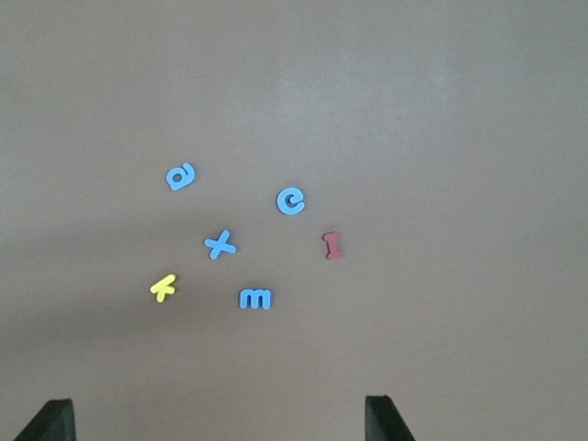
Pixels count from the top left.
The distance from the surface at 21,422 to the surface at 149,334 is 20.6cm.
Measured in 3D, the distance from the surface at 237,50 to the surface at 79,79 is 18.5cm.
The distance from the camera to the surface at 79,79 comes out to 54.9cm.
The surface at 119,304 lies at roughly 58.6cm from the camera.
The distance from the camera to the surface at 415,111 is 58.5cm.
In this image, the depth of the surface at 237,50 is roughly 56.0cm.
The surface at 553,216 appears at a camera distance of 61.4cm.
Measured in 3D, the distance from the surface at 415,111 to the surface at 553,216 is 21.1cm.
